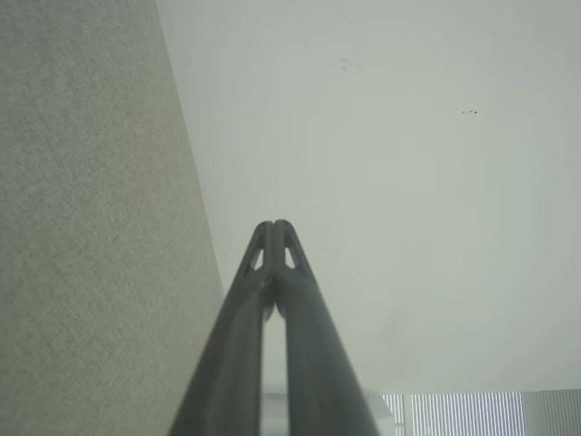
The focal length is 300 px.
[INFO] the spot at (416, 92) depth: 58 cm
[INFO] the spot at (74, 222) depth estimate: 18 cm
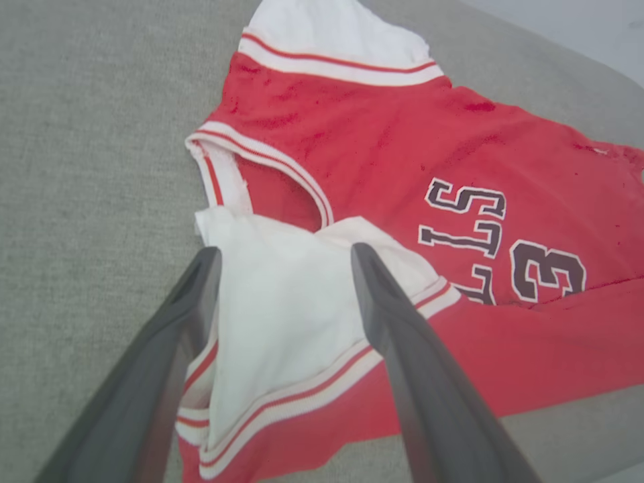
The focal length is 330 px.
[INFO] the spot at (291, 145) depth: 20 cm
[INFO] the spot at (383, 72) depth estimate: 25 cm
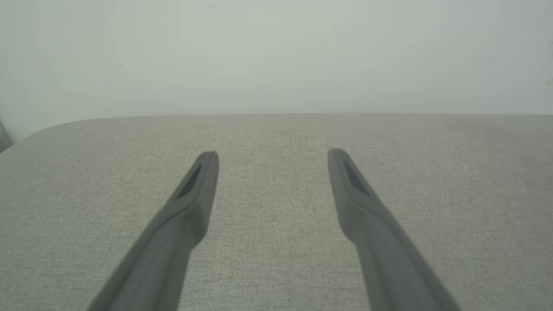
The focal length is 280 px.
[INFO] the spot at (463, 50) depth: 61 cm
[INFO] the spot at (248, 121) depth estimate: 45 cm
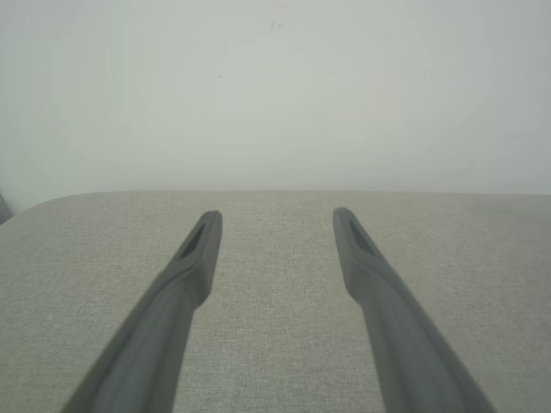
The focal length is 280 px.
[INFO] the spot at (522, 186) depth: 66 cm
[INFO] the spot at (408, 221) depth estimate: 37 cm
